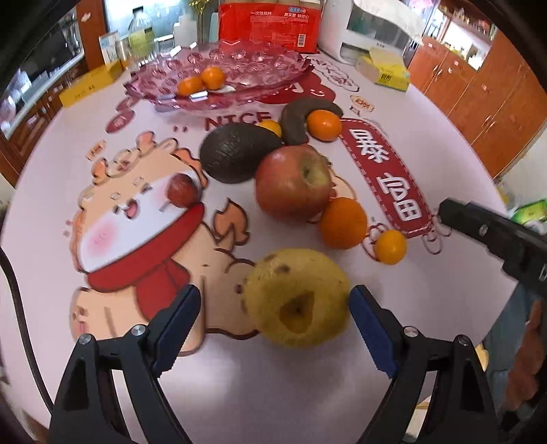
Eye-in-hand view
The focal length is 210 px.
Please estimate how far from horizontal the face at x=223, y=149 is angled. Approximately 31°
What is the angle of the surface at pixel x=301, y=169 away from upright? Approximately 66°
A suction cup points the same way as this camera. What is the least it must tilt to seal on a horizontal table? Approximately 28°
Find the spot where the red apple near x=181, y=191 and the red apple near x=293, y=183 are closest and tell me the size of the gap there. Approximately 0.055 m
